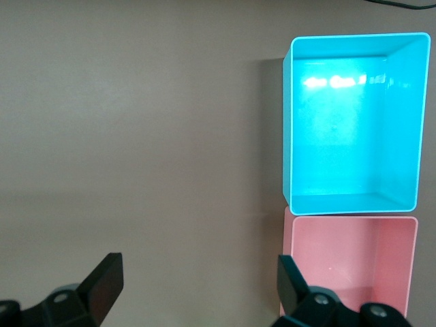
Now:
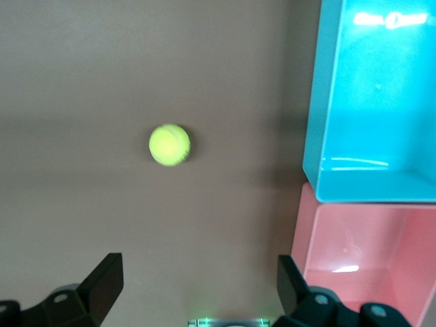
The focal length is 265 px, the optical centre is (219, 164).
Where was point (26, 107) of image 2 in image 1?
[66, 151]
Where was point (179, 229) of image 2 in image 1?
[182, 252]
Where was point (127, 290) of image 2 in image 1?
[134, 314]
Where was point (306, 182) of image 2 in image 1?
[287, 206]
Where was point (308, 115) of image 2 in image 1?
[283, 150]
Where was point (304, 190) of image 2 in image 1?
[286, 213]
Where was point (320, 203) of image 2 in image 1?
[295, 217]
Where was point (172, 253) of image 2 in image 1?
[176, 274]
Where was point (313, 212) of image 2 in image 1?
[290, 226]
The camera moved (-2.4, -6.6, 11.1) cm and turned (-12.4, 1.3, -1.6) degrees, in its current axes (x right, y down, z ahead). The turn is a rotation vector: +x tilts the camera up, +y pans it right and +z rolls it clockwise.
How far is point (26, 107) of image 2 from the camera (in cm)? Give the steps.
Match in image 1: (66, 151)
Lens distortion: small
Corrected for the turn = (66, 151) rotated by (12.4, -1.3, 1.6) degrees = (53, 87)
Shift in x = 53 - 26 = 27 px
Pixels from centre = 53 - 219 = -166 px
Depth = (focal length × move right - pixels from centre × move ahead) / shift = (265 × (-2.4) - (-166) × 11.1) / 27 = (-636 - (-1842.6)) / 27 = 1206.6 / 27 = 44.7 cm
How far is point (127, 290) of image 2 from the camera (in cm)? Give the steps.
Match in image 1: (134, 314)
Lens distortion: small
Corrected for the turn = (134, 314) rotated by (12.4, -1.3, 1.6) degrees = (132, 244)
Shift in y = 244 - 290 = -46 px
Pixels from centre = 244 - 164 = 80 px
Depth = (focal length × move down - pixels from centre × move ahead) / shift = (265 × (-6.6) - 80 × 11.1) / (-46) = (-1749 - 888) / (-46) = -2637 / (-46) = 57.3 cm
